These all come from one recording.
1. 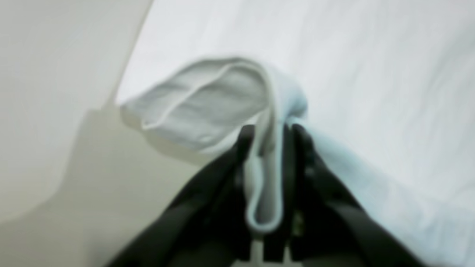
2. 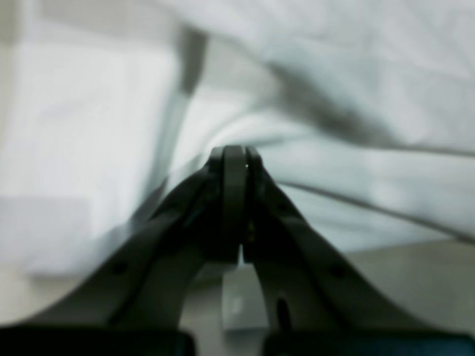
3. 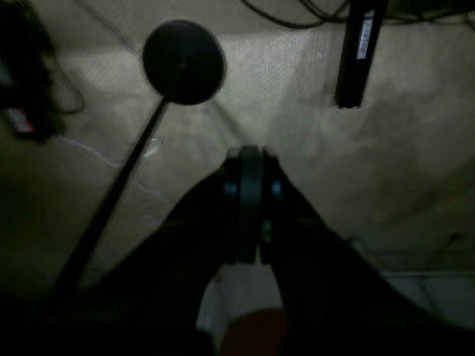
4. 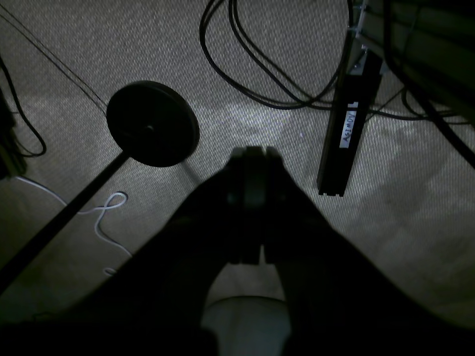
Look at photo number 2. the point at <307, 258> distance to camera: 7 centimeters
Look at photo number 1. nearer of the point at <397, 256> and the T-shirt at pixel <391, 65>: the point at <397, 256>
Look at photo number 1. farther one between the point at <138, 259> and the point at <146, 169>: the point at <146, 169>
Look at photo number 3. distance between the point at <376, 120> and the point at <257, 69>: 17 centimeters
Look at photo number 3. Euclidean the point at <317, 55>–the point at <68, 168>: 38 centimeters
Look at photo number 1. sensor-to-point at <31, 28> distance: 17 centimeters
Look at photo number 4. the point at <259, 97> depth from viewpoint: 39 centimeters
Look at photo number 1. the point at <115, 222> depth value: 18 centimeters
